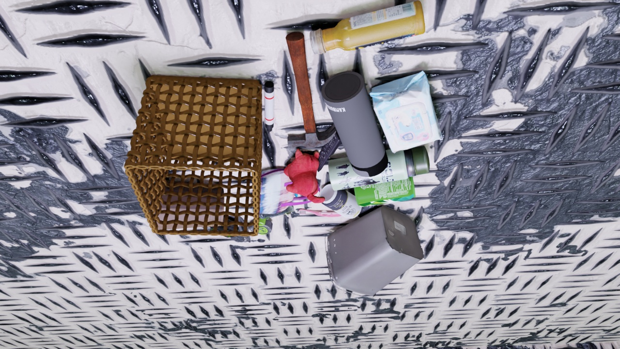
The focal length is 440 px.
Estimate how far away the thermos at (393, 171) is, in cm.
105.2
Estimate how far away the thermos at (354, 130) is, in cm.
91.4
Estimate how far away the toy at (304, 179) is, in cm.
104.0
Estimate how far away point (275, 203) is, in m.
1.192
